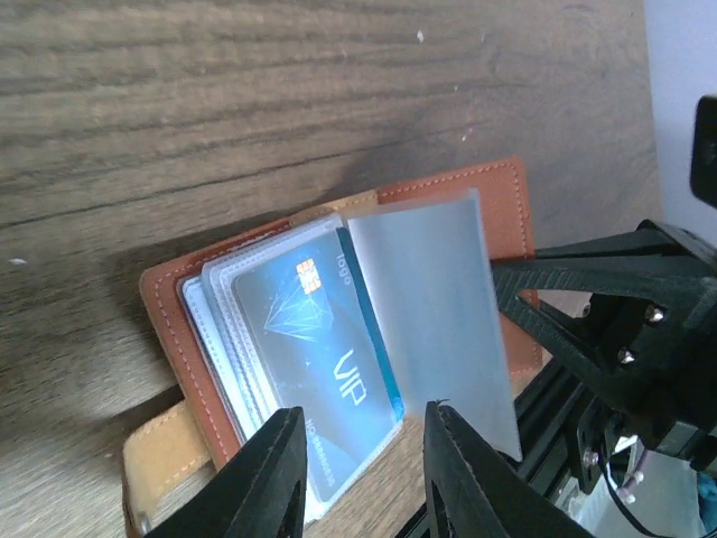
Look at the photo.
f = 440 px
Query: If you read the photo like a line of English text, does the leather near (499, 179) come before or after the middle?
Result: after
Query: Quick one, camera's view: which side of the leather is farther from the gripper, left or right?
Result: right
